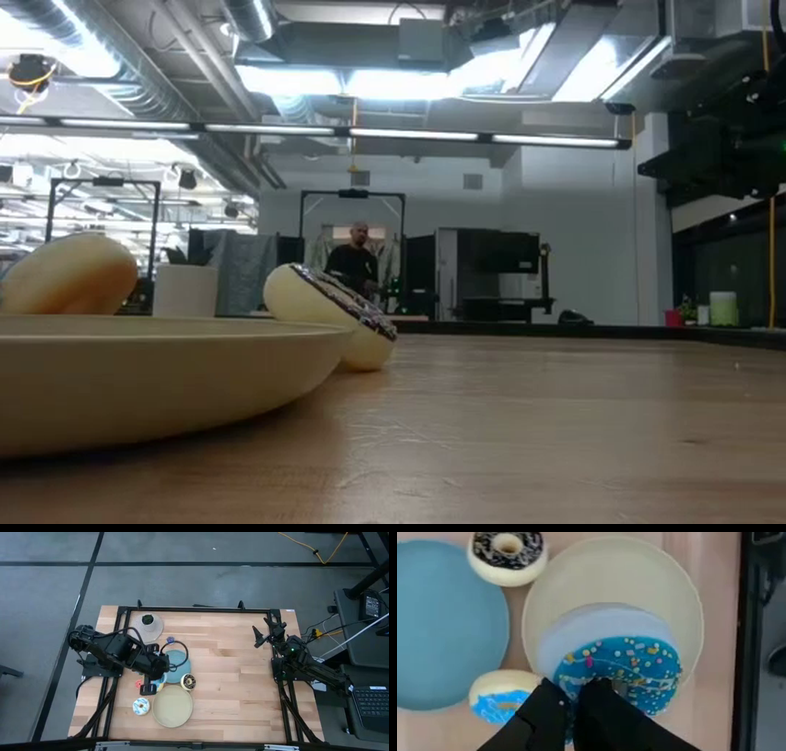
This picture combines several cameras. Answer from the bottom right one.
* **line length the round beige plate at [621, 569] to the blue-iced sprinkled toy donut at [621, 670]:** 32.0 centimeters
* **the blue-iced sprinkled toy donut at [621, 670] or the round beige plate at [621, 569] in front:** The blue-iced sprinkled toy donut
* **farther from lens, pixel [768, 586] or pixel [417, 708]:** Pixel [768, 586]
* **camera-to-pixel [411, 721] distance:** 37.2 centimeters
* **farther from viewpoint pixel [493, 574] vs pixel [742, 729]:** Pixel [742, 729]
